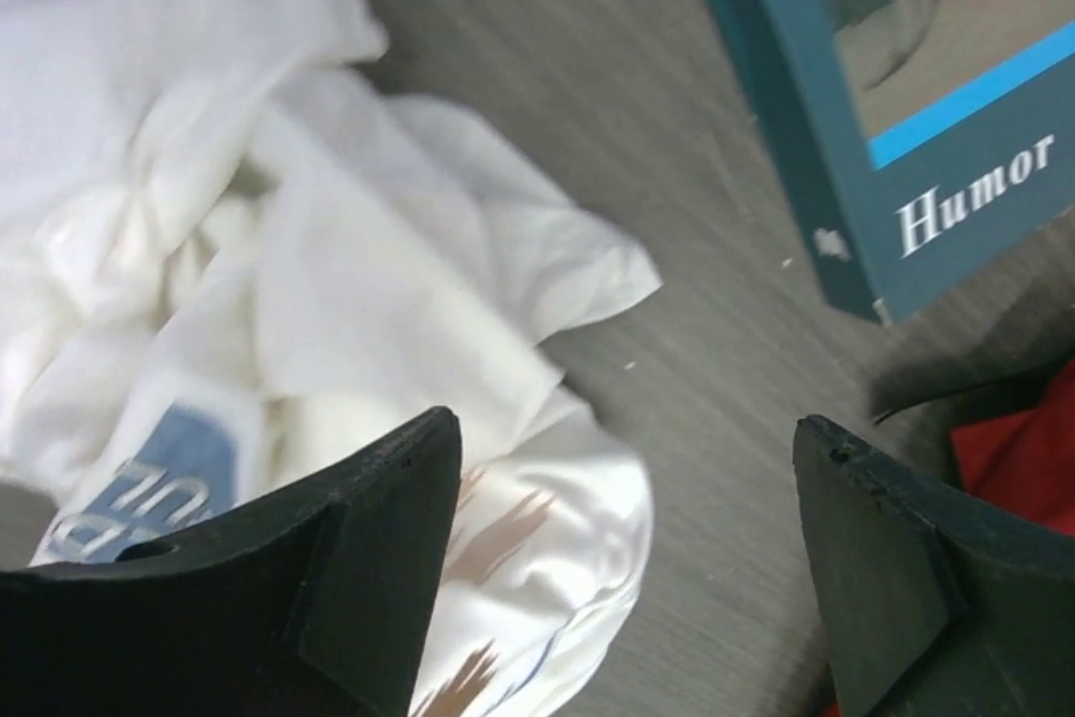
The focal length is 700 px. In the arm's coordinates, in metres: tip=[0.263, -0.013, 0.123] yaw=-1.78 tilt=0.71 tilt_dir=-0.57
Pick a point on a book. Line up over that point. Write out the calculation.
Book: pixel (965, 84)
Where the gripper would land: (548, 341)
Error right in the picture ≈ 0.137 m
Error up in the picture ≈ 0.085 m
Picture right, in the arm's axes = (cos(yaw), sin(yaw)) = (cos(-1.78), sin(-1.78)) = (-0.208, -0.978)
Picture up, in the arm's axes = (-sin(yaw), cos(yaw)) = (0.978, -0.208)
Move = error right · picture right + error up · picture up = 0.137 · (-0.208, -0.978) + 0.085 · (0.978, -0.208) = (0.055, -0.152) m
New position = tip + move = (0.263, -0.013) + (0.055, -0.152) = (0.318, -0.165) m
Length of the move = √(0.055² + (-0.152)²) = 0.162 m
Lined up before moving (within 0.02 m)? 0.162 ≥ 0.02, so no
